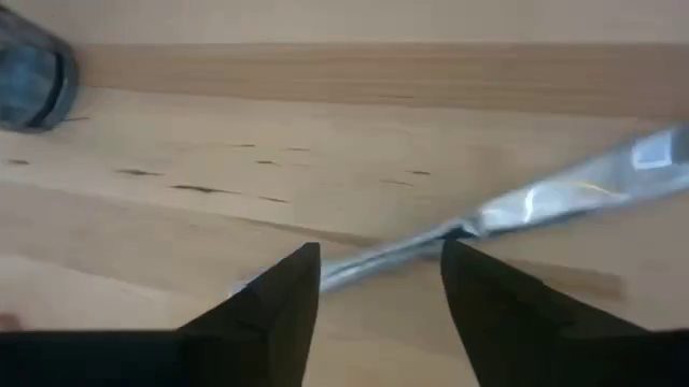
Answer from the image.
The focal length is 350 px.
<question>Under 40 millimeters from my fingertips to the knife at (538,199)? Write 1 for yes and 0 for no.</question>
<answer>0</answer>
